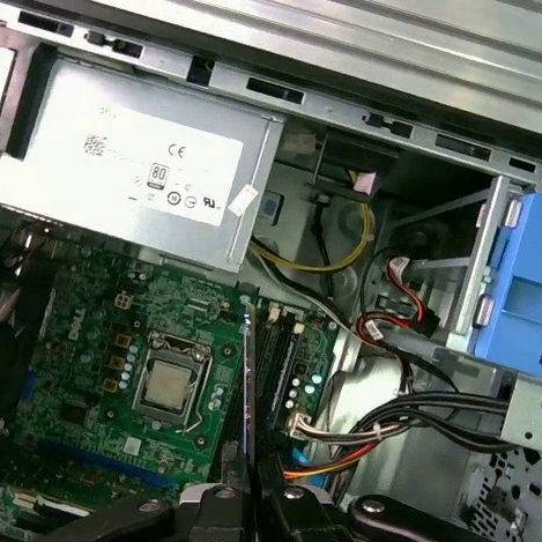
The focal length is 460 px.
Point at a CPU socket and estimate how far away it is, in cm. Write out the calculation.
Location: (178, 363)
Endpoints: (160, 421), (183, 340)
Apparent span = sqrt((183 - 160)**2 + (421 - 340)**2) = 84 px
Real span ~ 6.6 cm
Depth = focal length * real span / apparent span = 460 * 6.6 / 84 = 36.1 cm
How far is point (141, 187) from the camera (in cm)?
22.2
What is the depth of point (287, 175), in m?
0.374
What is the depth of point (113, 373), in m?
0.363
